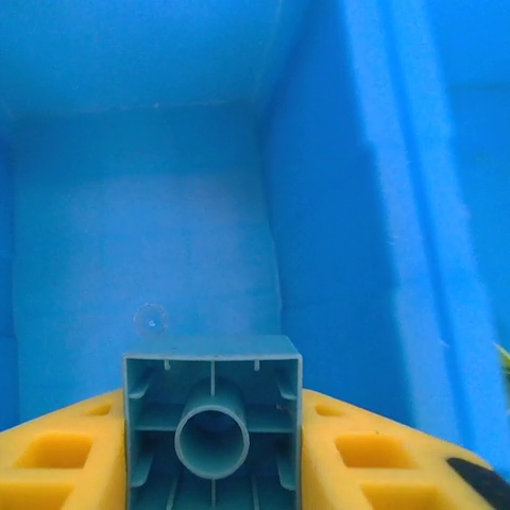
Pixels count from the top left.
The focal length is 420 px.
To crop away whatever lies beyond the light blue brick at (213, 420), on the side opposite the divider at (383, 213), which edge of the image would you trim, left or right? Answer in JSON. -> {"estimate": "left"}
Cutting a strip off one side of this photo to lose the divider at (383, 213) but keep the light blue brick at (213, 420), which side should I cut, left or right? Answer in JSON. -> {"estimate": "right"}
